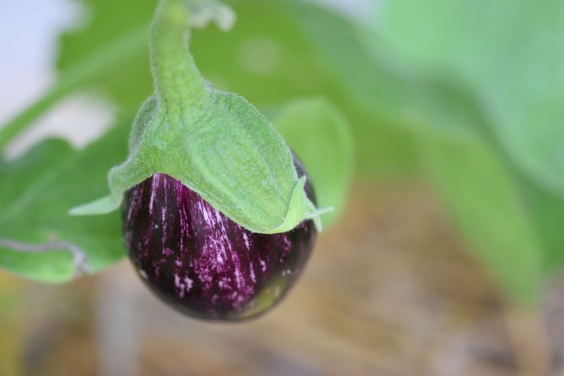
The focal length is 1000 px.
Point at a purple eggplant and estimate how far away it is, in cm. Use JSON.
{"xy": [209, 252], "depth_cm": 27.0}
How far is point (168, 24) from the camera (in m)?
0.246
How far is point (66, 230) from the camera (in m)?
0.319
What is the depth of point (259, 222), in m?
0.261
